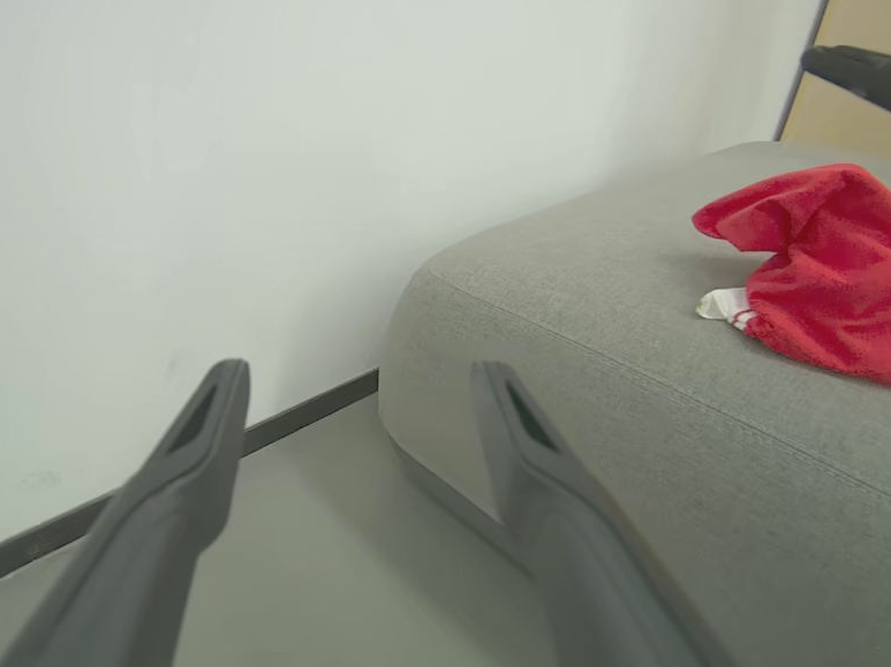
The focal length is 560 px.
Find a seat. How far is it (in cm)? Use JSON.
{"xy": [673, 417], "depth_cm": 44.9}
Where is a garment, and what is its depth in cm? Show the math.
Position in the image: (846, 279)
Opposite edges: (806, 363), (862, 168)
Span in the image = sqrt((862 - 806)^2 + (363 - 168)^2) = 203 px
Actual span ≈ 15.5 cm
Distance = focal length * actual span / span in the image = 560 * 15.5 / 203 = 42.8 cm
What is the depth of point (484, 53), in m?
0.830
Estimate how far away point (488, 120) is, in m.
0.898
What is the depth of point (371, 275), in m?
0.888
